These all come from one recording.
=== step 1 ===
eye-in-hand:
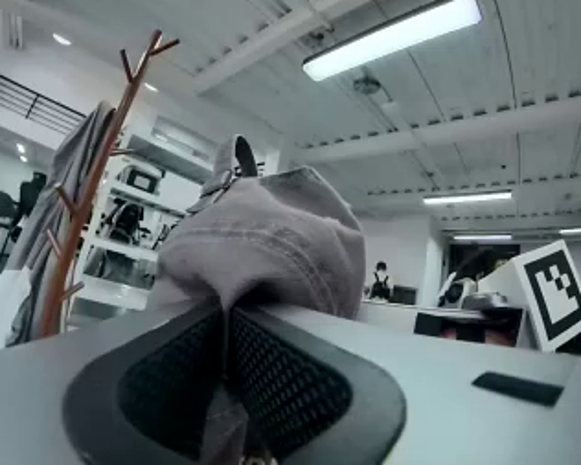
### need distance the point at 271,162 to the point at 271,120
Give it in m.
~0.64 meters

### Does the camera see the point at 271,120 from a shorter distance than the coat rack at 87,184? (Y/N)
N

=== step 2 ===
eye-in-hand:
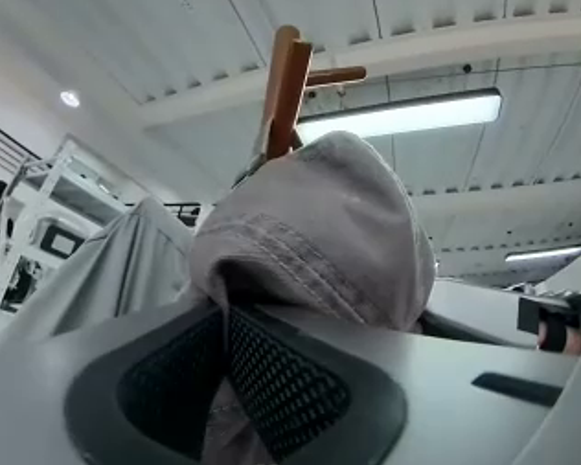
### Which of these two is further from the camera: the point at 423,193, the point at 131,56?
the point at 423,193

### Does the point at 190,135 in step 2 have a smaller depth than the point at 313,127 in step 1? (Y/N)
Y

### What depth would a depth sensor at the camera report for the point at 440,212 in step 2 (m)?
~3.12 meters

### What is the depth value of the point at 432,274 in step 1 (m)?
~6.06 meters

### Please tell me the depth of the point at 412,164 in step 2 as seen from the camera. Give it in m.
~2.56 meters

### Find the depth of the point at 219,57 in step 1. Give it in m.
~2.21 meters

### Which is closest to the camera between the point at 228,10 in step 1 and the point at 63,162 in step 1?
the point at 63,162 in step 1

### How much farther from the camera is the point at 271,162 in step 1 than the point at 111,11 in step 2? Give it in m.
2.66 meters

